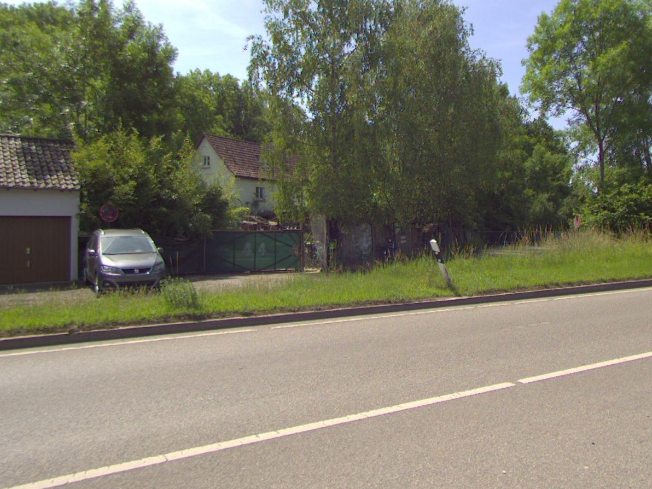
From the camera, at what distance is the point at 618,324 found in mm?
7707

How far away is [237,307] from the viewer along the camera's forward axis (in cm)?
819

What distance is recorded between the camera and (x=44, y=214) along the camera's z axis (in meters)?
18.1

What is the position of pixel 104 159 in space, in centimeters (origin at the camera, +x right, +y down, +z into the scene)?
(-797, -296, 1968)

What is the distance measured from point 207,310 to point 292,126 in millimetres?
13842

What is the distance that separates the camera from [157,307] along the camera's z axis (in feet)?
25.3

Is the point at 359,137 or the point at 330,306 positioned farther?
the point at 359,137

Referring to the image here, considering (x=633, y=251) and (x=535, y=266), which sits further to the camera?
(x=633, y=251)

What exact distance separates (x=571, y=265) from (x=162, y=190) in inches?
539

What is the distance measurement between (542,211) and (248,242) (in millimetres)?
45374

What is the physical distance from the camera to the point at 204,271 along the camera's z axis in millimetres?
20511

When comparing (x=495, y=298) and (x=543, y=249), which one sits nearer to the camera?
(x=495, y=298)

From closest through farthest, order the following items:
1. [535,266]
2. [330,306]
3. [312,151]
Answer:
[330,306] < [535,266] < [312,151]

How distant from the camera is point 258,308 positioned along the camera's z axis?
828 centimetres

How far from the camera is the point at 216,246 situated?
20.8 metres

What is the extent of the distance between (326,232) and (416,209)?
14.9ft

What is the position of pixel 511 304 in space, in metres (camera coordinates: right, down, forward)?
(3.33, 1.03, 9.60)

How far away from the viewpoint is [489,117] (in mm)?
23988

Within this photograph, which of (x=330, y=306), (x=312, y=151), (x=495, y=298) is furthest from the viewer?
(x=312, y=151)

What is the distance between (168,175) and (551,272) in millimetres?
15148

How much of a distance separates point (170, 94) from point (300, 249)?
9.27m

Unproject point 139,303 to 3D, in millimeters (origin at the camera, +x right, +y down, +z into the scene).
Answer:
(-2690, 813, 7968)

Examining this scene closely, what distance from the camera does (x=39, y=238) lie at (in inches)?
711
